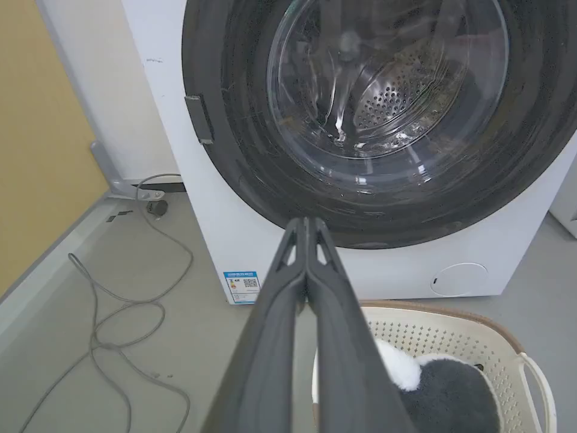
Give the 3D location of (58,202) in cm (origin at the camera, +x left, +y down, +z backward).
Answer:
(67.2, -4.1, -89.0)

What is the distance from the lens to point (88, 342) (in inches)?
27.49

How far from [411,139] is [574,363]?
1.773ft

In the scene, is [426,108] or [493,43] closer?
[493,43]

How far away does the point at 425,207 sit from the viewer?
0.435 metres

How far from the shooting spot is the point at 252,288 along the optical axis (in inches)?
25.02

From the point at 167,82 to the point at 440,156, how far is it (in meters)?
0.398

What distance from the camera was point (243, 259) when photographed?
0.582m

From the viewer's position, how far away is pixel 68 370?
64.8 centimetres

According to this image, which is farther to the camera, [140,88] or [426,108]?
[140,88]

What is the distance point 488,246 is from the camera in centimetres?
51.7

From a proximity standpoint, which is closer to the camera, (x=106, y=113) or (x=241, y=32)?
(x=241, y=32)

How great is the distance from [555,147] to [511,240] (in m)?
0.218

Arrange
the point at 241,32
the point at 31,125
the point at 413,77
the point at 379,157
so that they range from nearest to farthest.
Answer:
the point at 241,32 < the point at 413,77 < the point at 379,157 < the point at 31,125

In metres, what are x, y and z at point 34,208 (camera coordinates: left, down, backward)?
(0.685, -0.022, -0.821)

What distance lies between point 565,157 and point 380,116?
0.289 meters

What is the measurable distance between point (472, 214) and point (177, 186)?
99.4cm

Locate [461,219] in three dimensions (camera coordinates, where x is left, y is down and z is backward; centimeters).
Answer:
(-26.4, 0.6, -43.0)

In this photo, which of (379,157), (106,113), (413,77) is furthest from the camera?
(106,113)

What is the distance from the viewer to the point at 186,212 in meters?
1.058

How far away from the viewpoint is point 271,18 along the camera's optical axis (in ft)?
1.098

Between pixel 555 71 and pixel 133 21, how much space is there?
49.5 centimetres

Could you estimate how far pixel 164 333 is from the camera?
0.689m
